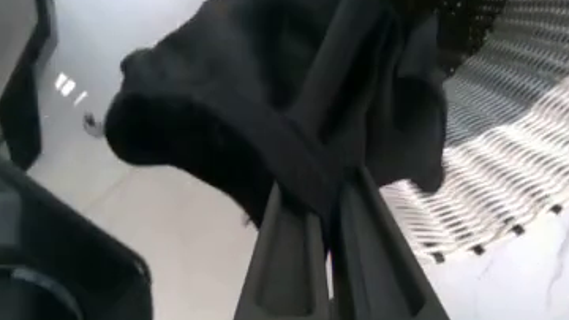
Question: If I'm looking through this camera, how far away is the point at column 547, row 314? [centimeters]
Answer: 105.8cm

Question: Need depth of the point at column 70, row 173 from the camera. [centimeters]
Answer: 76.5cm

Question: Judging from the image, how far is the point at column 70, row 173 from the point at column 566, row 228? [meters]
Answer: 0.901m

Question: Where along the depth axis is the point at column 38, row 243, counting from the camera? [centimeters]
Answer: 30.8cm

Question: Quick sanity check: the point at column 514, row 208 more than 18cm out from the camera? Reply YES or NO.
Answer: YES

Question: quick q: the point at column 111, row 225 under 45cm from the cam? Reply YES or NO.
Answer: NO

